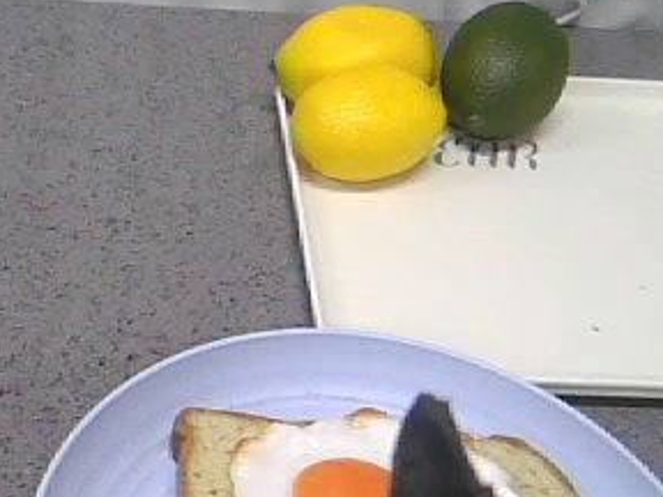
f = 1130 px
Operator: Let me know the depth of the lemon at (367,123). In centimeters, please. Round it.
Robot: 55
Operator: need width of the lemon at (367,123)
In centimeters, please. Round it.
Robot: 8
